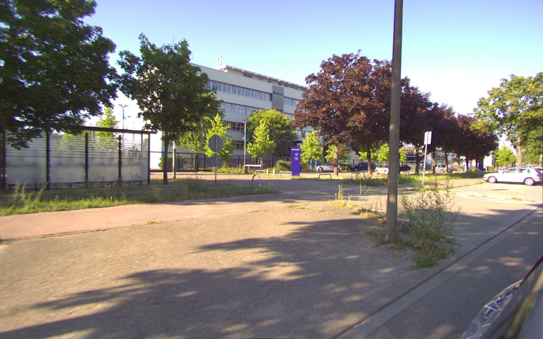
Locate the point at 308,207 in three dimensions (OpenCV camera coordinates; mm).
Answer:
(1243, 1209, 8537)

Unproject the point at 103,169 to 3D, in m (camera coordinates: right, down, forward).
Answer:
(-8.52, 0.17, 14.53)

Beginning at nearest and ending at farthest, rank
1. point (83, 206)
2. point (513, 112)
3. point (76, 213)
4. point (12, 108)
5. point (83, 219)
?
point (83, 219) → point (76, 213) → point (83, 206) → point (12, 108) → point (513, 112)

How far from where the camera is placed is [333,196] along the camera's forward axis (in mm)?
11174

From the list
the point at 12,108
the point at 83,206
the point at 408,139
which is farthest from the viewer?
the point at 408,139

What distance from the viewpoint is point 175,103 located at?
1502 centimetres

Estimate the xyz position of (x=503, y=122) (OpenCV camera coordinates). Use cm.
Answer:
(2525, -451, 3005)

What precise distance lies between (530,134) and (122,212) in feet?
114

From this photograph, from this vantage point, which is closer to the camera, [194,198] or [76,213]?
[76,213]

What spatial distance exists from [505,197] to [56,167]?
21024mm

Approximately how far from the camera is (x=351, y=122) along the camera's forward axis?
23679mm

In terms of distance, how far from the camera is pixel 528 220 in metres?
7.98

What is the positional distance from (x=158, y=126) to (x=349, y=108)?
51.4 ft

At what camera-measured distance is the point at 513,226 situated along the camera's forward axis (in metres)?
7.08

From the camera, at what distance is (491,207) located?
9984 mm

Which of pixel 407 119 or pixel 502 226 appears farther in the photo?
pixel 407 119

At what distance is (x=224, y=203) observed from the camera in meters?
8.96

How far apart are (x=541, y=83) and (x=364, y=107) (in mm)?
17661

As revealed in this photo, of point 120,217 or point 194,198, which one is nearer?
point 120,217

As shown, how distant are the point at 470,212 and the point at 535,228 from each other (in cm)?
208

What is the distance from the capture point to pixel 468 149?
5546cm

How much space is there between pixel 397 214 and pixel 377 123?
22.5 m

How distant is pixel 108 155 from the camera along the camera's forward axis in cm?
1462
